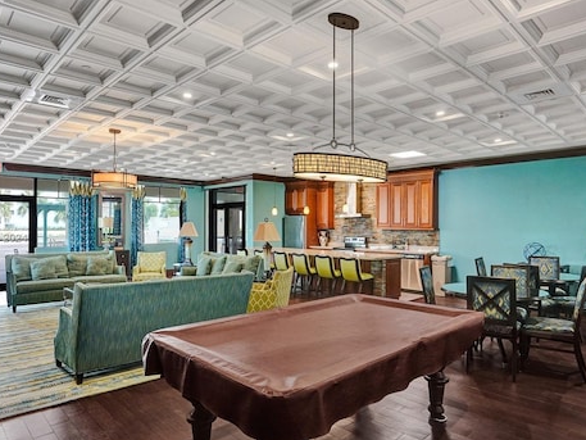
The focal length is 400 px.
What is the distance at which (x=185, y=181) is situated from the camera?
12.1 meters

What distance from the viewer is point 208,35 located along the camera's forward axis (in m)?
3.15

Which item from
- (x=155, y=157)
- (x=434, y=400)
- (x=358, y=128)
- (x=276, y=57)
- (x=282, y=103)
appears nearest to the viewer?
(x=434, y=400)

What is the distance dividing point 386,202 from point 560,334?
605 cm

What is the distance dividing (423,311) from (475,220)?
19.9 feet

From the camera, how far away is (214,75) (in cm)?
404

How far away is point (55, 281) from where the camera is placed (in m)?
6.90

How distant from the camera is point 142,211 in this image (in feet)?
37.5

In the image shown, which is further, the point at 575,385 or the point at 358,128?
the point at 358,128

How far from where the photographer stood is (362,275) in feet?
23.8

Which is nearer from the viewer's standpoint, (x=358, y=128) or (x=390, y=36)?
(x=390, y=36)

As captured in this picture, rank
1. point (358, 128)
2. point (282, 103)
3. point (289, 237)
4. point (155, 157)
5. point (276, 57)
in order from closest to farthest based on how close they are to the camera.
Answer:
point (276, 57) → point (282, 103) → point (358, 128) → point (155, 157) → point (289, 237)

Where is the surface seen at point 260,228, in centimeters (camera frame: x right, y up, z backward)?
(-66, -19, -818)

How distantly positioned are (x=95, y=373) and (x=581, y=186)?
8.12m

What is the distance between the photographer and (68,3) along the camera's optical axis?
279 centimetres

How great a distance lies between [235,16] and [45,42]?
1.62 metres

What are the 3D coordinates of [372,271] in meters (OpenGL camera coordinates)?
(1.52, -1.00, -7.87)

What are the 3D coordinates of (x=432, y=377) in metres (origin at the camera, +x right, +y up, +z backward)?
(1.05, -1.20, -3.07)

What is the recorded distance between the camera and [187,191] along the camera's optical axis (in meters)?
12.4

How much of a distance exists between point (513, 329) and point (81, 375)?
4.19m

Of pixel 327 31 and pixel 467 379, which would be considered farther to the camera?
pixel 467 379

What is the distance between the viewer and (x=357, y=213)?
10545 millimetres

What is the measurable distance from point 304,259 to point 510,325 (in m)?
4.73
